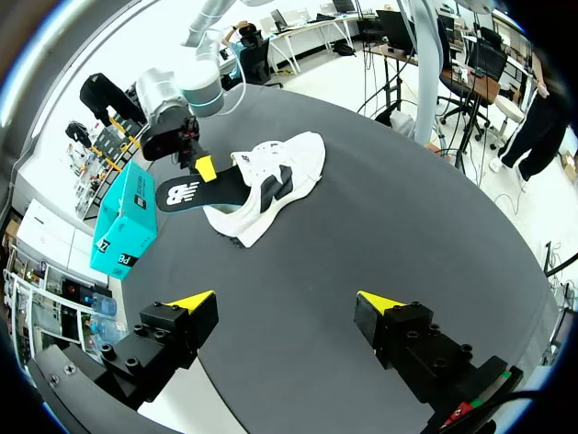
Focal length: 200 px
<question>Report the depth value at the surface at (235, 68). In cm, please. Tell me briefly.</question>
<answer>The depth of the surface at (235, 68) is 183.5 centimetres.</answer>
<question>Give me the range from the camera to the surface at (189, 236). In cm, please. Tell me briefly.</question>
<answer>The depth of the surface at (189, 236) is 45.9 centimetres.</answer>
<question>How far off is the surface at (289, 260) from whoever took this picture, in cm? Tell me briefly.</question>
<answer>From the viewpoint of this photo, the surface at (289, 260) is 33.7 centimetres away.</answer>
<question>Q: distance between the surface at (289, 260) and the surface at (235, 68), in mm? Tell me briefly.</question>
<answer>The straight-line distance between the surface at (289, 260) and the surface at (235, 68) is 2535 millimetres.</answer>
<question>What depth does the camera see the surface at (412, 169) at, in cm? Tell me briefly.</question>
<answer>The camera sees the surface at (412, 169) at a depth of 33.1 centimetres.</answer>
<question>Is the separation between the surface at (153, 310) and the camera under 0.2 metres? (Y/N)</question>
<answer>Y.</answer>
